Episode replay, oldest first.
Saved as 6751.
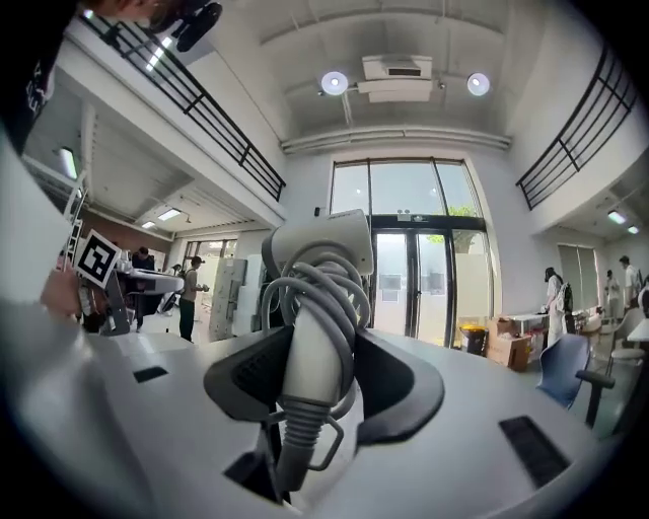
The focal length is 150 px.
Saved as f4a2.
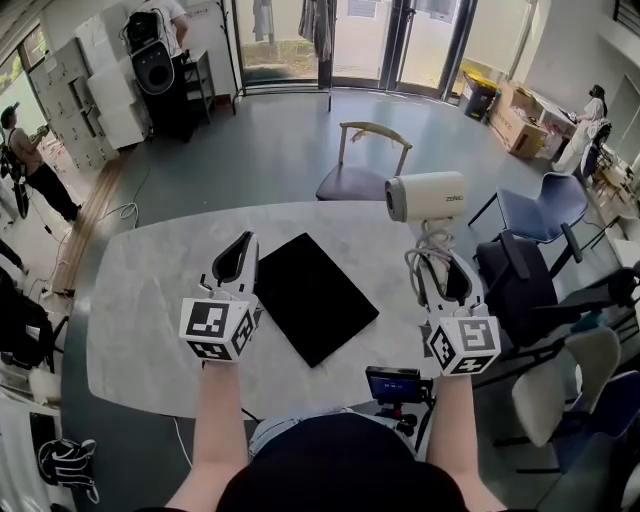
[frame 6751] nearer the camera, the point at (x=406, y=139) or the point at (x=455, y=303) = the point at (x=455, y=303)
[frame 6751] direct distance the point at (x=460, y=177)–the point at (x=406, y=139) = 1.59 meters
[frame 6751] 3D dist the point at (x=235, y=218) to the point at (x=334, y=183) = 2.58 meters
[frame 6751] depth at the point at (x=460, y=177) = 2.72 meters
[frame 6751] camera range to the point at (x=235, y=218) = 3.46 meters
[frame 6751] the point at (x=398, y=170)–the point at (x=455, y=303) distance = 3.12 meters
